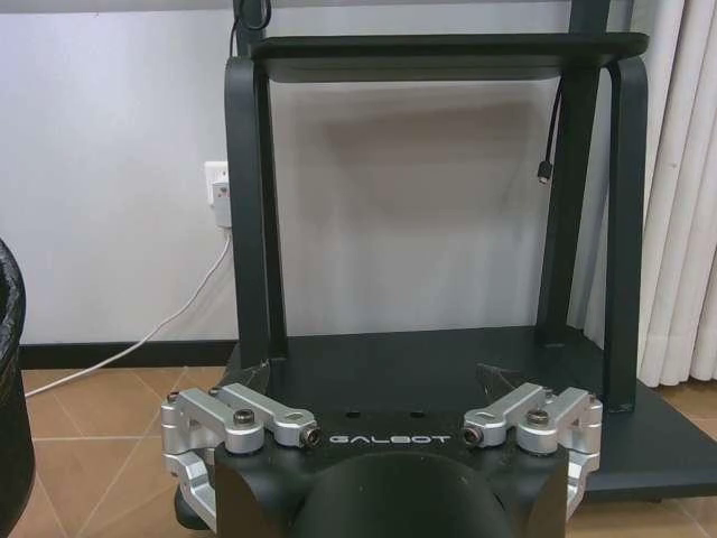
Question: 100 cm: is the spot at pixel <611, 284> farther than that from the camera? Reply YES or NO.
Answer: NO

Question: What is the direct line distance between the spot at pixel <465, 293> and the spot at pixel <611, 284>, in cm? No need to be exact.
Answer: 33 cm

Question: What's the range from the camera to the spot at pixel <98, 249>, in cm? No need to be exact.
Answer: 89 cm

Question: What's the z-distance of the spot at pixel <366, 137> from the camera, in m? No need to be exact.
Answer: 0.82 m

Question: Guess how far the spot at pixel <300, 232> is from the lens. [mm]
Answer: 879 mm

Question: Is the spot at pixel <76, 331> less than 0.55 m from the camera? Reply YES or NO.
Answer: NO

